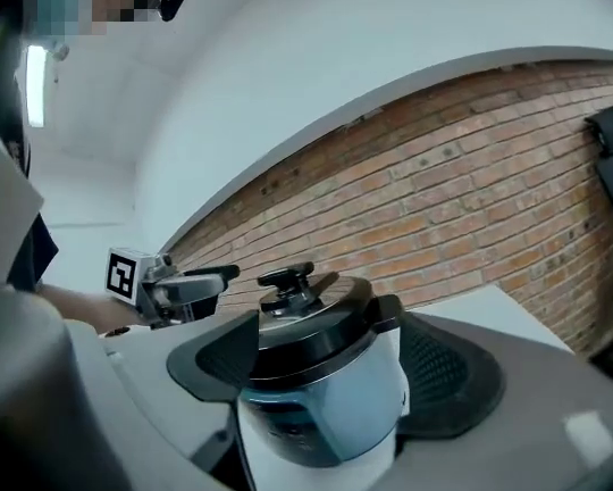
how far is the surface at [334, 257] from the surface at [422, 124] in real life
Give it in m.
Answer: about 0.566 metres
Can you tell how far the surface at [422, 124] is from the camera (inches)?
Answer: about 16.0 inches
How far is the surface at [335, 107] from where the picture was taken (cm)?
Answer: about 41.9 centimetres
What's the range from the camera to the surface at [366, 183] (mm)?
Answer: about 537 millimetres
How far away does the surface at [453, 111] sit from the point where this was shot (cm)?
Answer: about 34.2 centimetres
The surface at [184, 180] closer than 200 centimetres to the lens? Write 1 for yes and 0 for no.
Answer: 1
